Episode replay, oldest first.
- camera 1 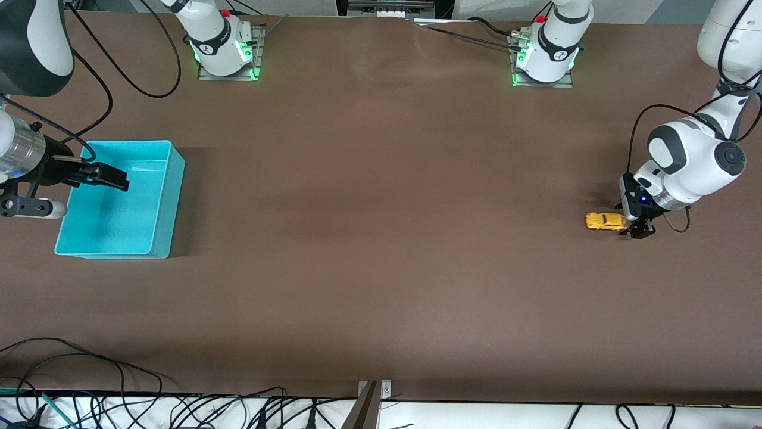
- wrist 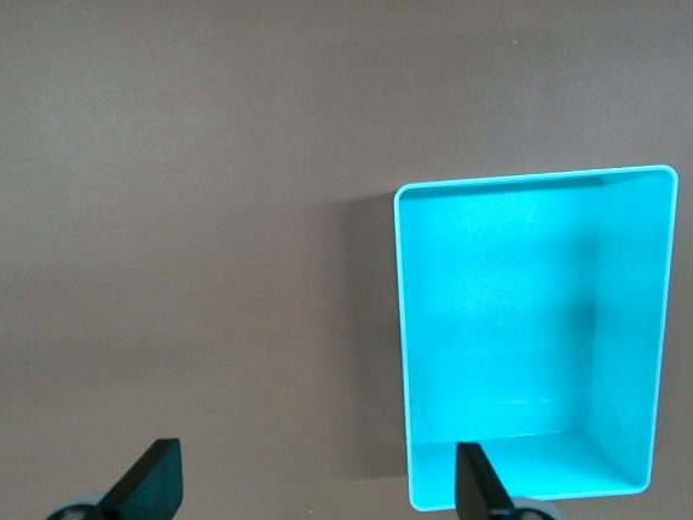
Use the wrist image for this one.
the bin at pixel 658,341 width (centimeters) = 25.3
